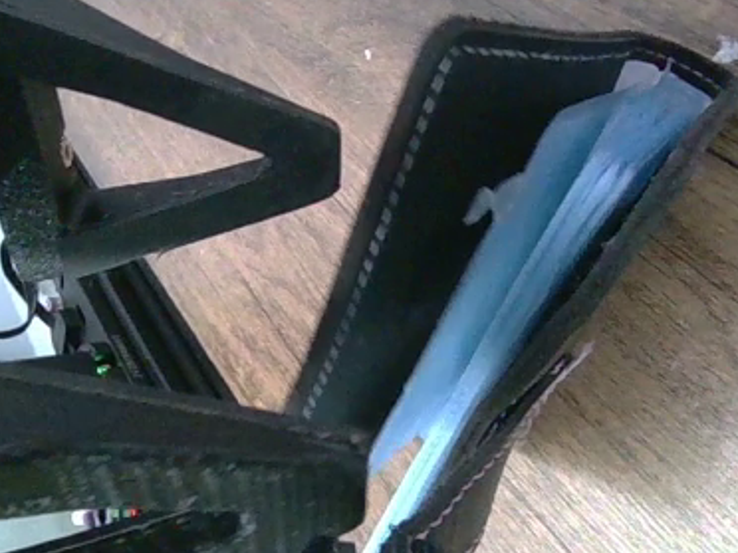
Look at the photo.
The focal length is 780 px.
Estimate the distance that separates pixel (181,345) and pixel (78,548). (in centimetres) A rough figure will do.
26 cm
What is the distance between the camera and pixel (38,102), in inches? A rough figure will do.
6 in
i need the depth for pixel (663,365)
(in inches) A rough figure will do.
6 in
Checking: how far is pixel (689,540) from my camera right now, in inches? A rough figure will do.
6 in
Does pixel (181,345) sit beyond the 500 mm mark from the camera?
no
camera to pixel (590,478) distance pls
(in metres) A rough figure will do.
0.18 m
